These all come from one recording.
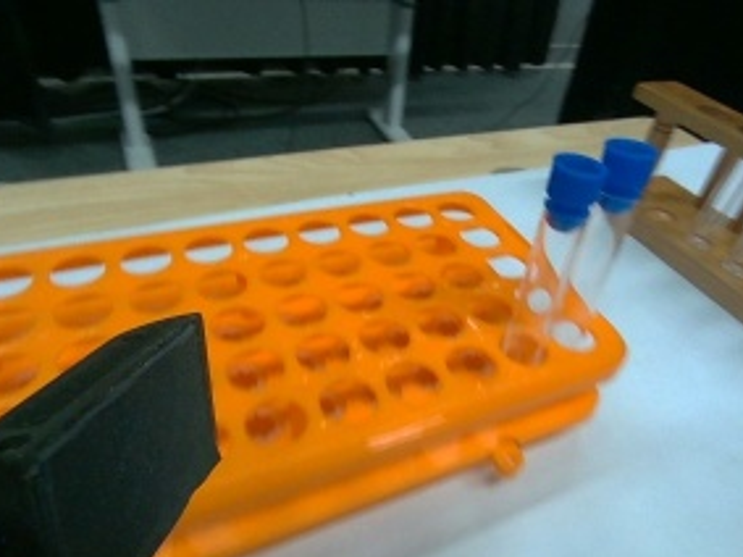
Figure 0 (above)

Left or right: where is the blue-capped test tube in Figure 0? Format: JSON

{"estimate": "right"}

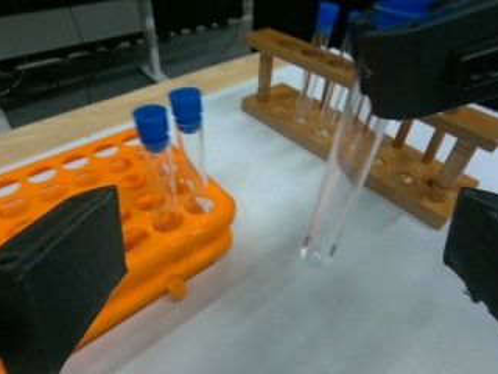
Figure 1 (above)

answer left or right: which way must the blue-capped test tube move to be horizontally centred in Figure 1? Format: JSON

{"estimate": "right"}

